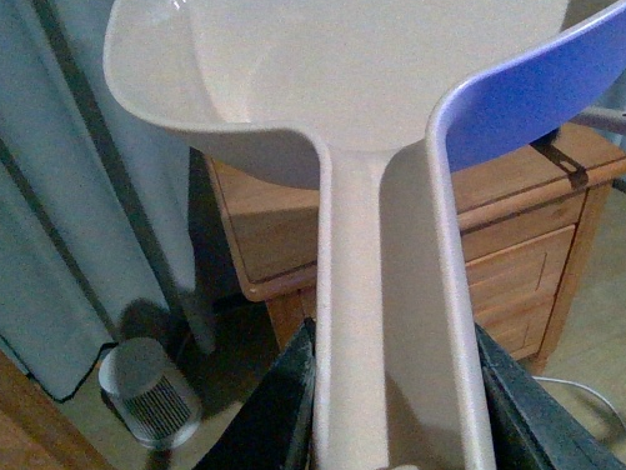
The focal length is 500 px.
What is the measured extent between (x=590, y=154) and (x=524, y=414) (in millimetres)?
611

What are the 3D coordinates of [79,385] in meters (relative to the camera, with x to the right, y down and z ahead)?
(-0.465, 0.301, 1.023)

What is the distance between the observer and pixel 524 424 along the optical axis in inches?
2.68

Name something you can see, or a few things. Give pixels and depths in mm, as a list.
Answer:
- small round grey bin (145, 380): 840 mm
- beige dustpan (357, 61): 216 mm

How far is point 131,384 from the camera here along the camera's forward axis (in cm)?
83.8

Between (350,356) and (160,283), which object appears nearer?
(350,356)

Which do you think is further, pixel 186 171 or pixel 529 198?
pixel 186 171

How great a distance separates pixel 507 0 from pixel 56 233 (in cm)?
84.0

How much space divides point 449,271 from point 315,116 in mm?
140

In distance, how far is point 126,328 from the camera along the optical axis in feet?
3.049

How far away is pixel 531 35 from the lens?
0.183 m

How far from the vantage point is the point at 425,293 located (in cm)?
8.9

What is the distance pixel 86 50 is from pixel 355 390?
657mm

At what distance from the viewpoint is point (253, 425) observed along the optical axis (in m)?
0.071

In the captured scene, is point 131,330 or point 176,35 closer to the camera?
point 176,35

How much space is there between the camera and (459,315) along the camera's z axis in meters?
0.080

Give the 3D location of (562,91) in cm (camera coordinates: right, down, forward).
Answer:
(5.7, -3.3, 11.1)

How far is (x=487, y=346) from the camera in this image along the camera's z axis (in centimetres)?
8.6
